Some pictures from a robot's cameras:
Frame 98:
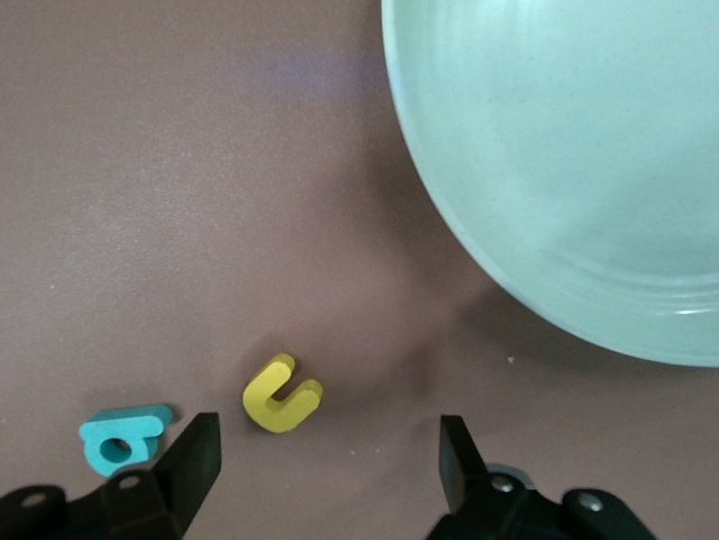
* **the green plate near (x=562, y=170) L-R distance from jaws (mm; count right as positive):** 75
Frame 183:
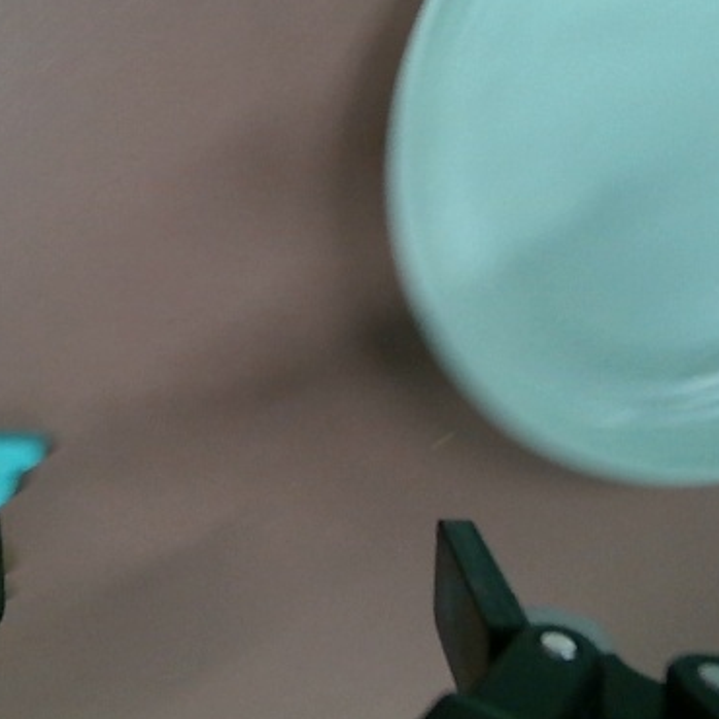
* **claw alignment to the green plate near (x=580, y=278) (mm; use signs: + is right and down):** [106, -47]
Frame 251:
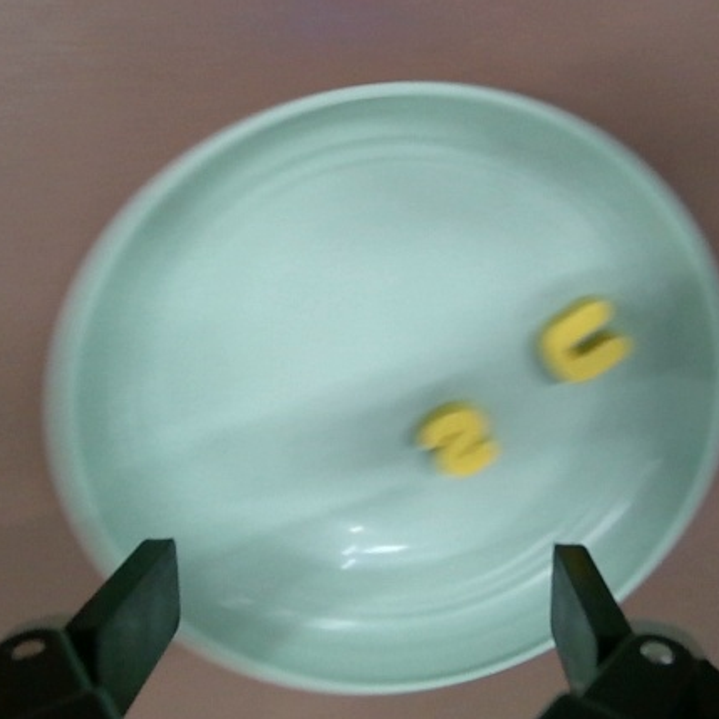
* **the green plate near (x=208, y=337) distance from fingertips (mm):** 82
